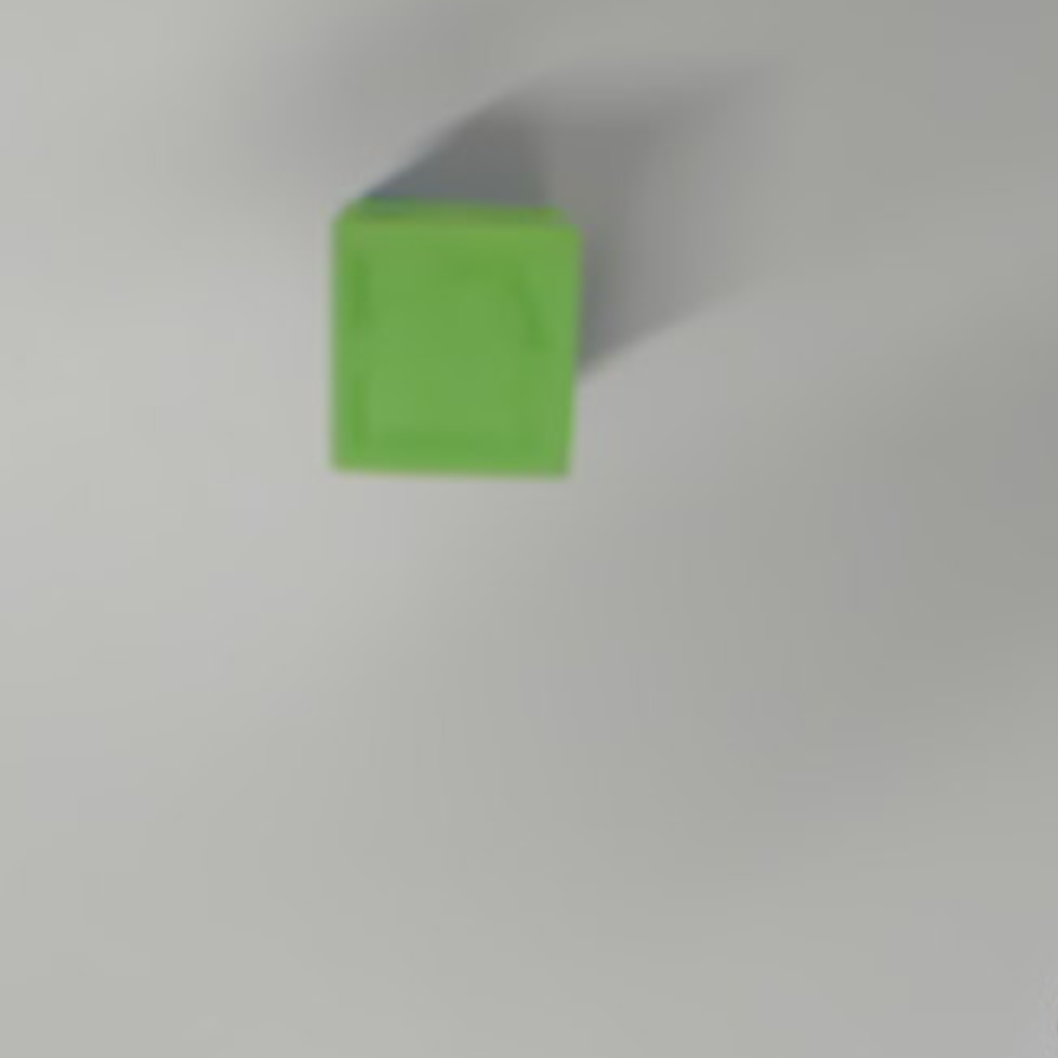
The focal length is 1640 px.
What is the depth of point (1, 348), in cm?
46.2
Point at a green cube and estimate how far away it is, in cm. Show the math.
Position in the image: (455, 293)
Opposite edges: (336, 335), (576, 341)
Size in the image = √((576 - 336)² + (341 - 335)²) = 240 px
Actual size ≈ 5.2 cm
Depth = focal length × actual size / size in the image = 1640 × 5.2 / 240 = 35.5 cm
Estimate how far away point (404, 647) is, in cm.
48.8
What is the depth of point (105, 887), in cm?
51.2
